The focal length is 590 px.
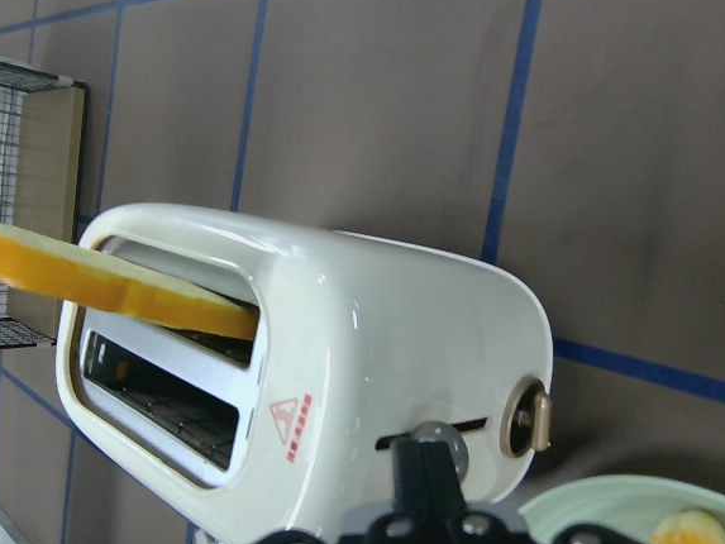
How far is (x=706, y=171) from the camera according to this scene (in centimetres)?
27.1

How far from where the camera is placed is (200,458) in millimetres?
244

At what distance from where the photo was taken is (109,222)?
0.999 ft

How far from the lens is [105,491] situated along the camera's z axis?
0.642 metres

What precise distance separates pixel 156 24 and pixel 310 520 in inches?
21.41

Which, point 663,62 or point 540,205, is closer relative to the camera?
point 663,62

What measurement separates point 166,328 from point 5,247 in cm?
9.0

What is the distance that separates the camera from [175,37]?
1.857 ft

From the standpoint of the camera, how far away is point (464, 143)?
35.6 centimetres

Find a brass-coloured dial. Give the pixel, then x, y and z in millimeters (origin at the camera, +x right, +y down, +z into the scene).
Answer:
(529,418), at (77, 67, 269)

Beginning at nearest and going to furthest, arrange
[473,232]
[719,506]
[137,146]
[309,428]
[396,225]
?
[309,428], [719,506], [473,232], [396,225], [137,146]

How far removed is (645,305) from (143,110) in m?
0.511

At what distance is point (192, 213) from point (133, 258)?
4.8 cm

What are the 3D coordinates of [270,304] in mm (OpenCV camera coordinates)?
(-34, 12, 221)

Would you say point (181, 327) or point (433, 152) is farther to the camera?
point (433, 152)

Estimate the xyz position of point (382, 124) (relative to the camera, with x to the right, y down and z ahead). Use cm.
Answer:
(1.4, -10.0, 39.8)

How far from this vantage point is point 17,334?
71.5cm

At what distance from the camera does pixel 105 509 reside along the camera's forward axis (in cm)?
64.1
